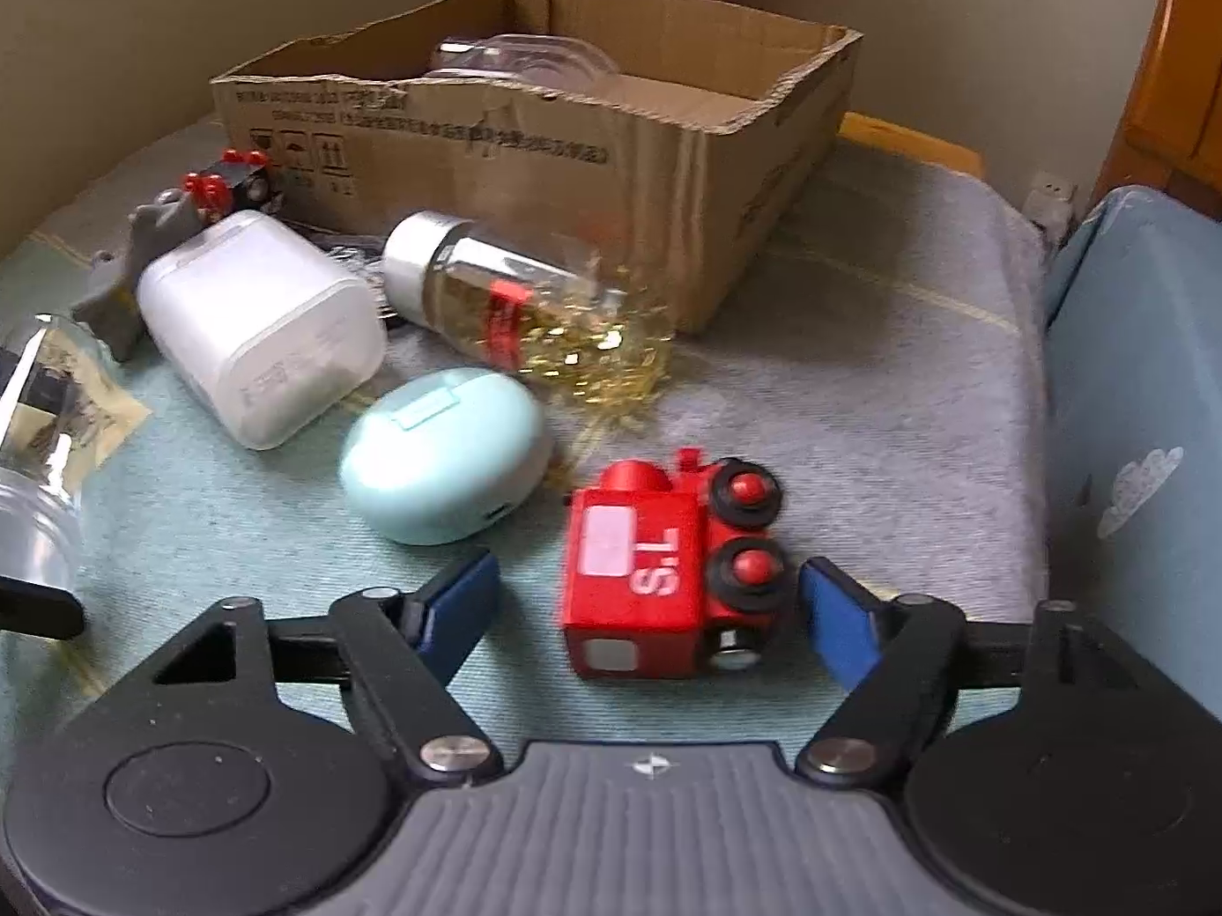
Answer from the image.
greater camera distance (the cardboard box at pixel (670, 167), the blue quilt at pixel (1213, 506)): the blue quilt
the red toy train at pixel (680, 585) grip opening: 4.8 cm
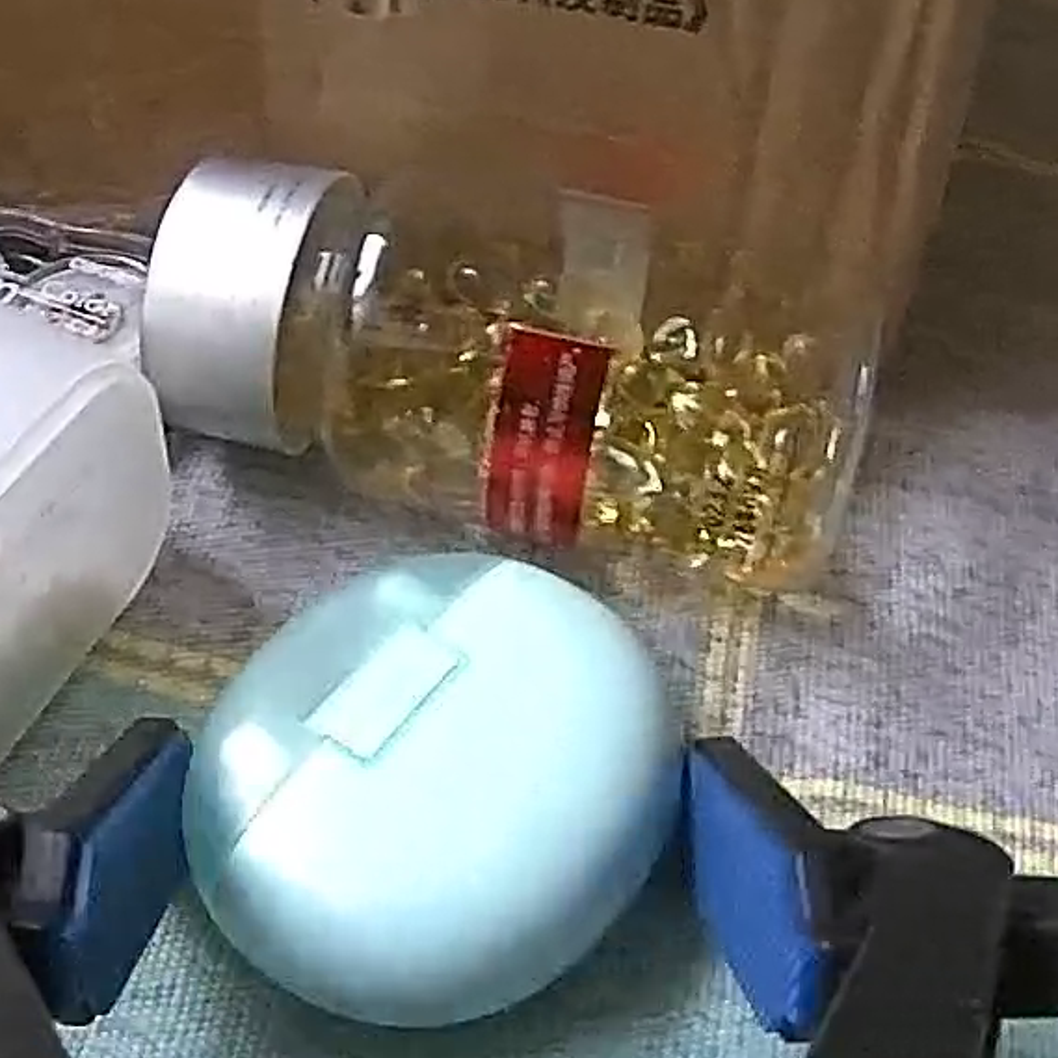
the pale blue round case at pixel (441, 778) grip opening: 5.0 cm
